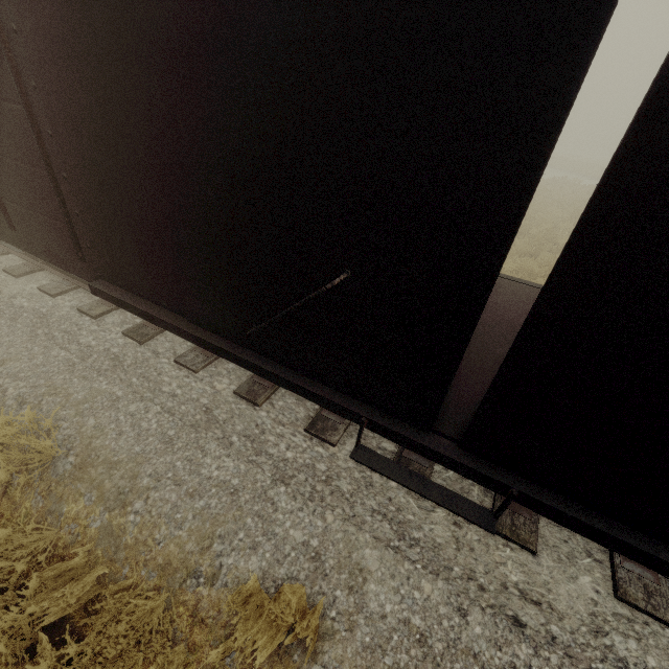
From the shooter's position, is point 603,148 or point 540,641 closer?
point 540,641

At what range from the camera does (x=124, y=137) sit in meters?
2.47

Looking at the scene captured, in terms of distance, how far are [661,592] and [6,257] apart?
10.2 meters

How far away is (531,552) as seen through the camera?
3041mm

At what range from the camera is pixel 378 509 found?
3.27 meters

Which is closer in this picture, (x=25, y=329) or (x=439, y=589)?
(x=439, y=589)

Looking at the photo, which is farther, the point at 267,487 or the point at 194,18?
the point at 267,487

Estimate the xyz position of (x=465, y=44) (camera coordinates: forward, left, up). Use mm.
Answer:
(1329, -521, 1153)

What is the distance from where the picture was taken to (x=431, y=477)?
3549mm

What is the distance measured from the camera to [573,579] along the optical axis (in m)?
2.92

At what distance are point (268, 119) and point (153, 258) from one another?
1.80 metres

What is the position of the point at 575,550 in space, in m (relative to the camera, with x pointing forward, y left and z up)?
(3.11, -2.24, -2.01)

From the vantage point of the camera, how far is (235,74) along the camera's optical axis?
1.83 meters

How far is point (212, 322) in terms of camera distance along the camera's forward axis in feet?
9.95

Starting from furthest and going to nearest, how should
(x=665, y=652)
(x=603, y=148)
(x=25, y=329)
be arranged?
(x=603, y=148), (x=25, y=329), (x=665, y=652)

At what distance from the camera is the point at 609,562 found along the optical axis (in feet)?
10.0

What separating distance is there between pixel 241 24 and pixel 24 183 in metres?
3.25

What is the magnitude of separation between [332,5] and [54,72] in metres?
2.37

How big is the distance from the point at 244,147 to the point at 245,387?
2900mm

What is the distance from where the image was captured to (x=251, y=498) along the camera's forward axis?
332 cm

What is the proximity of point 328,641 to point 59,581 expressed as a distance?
232 cm

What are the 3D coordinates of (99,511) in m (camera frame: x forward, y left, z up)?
(3.21, 2.25, -1.70)

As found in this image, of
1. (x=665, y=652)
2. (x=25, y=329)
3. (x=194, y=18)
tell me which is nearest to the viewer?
(x=194, y=18)
